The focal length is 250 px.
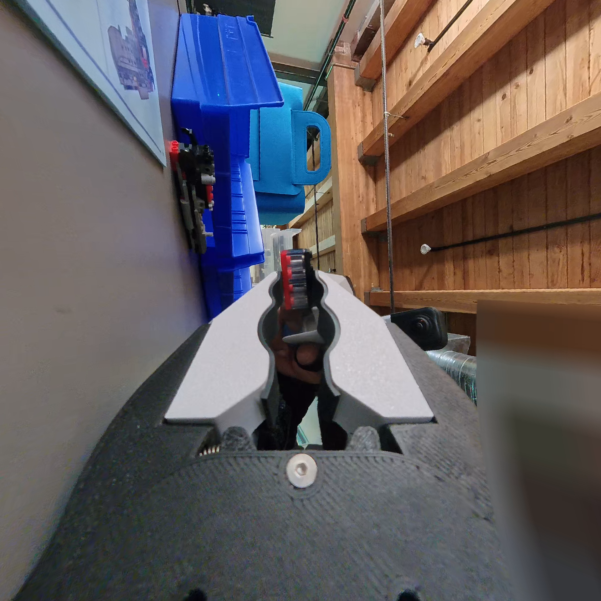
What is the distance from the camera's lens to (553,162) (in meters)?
2.04

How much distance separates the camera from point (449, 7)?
2879 millimetres

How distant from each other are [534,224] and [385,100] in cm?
224.4

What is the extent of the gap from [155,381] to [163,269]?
106 millimetres

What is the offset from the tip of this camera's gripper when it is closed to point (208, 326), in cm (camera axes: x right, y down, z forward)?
(-3.4, 2.6, -5.9)

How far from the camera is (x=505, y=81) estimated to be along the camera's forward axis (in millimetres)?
2355

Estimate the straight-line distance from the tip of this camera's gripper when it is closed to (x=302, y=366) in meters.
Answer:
0.13

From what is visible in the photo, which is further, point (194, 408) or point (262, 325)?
point (262, 325)

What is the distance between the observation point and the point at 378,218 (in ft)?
12.51

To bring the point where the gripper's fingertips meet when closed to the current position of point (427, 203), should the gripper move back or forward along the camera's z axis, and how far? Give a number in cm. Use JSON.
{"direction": "forward", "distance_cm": 276.2}

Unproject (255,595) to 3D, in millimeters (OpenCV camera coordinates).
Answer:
(-7, 43, 37)

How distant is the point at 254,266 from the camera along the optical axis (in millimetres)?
1919

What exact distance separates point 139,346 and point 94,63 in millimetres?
96

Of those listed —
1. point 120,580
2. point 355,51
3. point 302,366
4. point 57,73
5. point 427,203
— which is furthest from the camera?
point 355,51

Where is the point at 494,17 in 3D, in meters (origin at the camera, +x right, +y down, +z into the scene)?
(1.642, -2.389, 2.132)

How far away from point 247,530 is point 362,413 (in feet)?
0.12

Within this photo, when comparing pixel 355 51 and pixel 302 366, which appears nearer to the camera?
pixel 302 366

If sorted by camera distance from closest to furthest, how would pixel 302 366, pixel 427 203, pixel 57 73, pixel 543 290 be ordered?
pixel 57 73
pixel 302 366
pixel 543 290
pixel 427 203

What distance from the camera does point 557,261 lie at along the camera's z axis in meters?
2.06

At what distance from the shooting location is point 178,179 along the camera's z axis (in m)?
0.23

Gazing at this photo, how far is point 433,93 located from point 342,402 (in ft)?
13.22

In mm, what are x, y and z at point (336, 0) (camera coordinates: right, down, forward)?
(503, -4169, 3507)

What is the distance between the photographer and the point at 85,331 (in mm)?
66

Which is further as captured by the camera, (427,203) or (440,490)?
(427,203)

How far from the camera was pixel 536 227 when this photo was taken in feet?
7.07

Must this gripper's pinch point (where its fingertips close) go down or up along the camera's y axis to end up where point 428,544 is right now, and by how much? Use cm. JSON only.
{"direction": "down", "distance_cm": 5.6}

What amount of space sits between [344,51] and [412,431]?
590.0 centimetres
